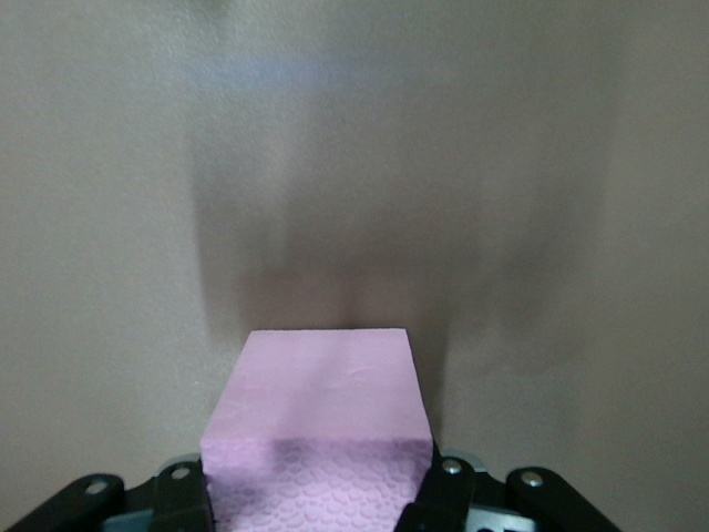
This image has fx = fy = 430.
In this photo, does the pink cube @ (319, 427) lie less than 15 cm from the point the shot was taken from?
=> Yes
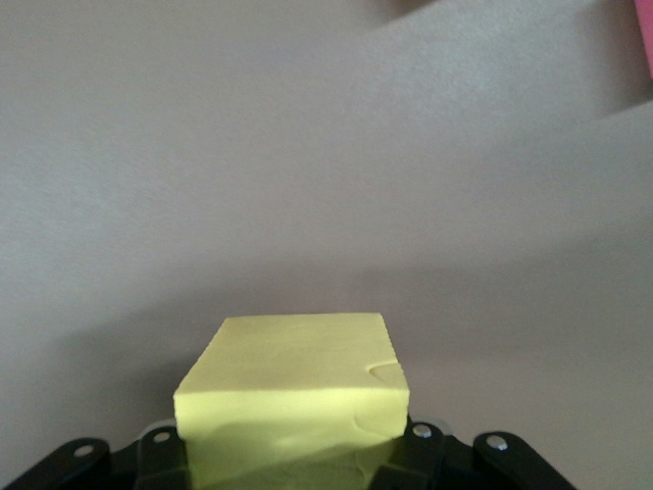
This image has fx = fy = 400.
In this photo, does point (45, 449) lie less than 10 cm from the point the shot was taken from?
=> No
